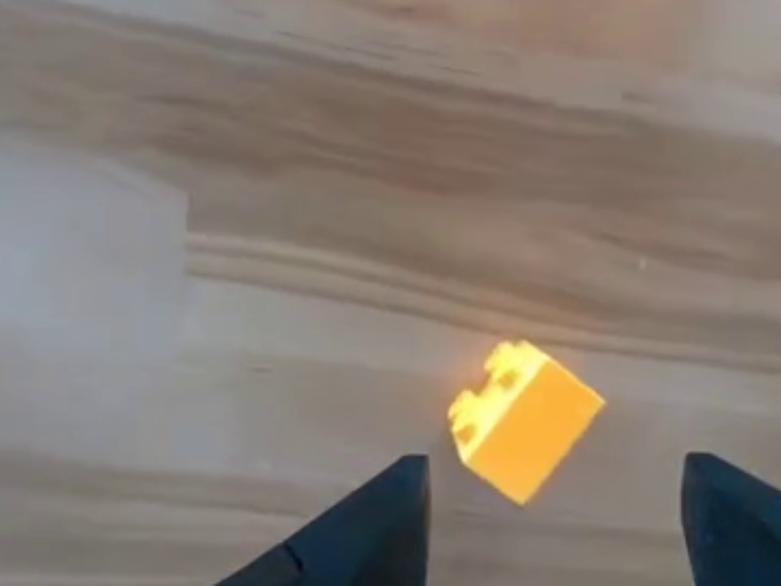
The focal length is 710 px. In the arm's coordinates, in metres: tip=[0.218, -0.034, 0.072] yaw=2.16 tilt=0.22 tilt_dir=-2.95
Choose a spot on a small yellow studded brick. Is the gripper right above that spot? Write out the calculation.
Small yellow studded brick: at (519, 422)
Going straight down, the gripper lands at: (522, 404)
Offset right in the image ≈ -0.001 m
Offset up in the image ≈ -0.004 m
Image right, in the arm's axes = (cos(yaw), sin(yaw)) = (cos(2.16), sin(2.16)) = (-0.556, 0.831)
Image up, in the arm's axes = (-sin(yaw), cos(yaw)) = (-0.831, -0.556)
Move = offset right × image right + offset up × image up = -0.001 × (-0.556, 0.831) + (-0.004) × (-0.831, -0.556) = (0.004, 0.001) m
Target = tip + move = (0.218, -0.034) + (0.004, 0.001) = (0.222, -0.033) m
Length of the move = √(0.004² + 0.001²) = 0.004 m
Lined up (within 0.02 m)? 0.004 < 0.02, so yes
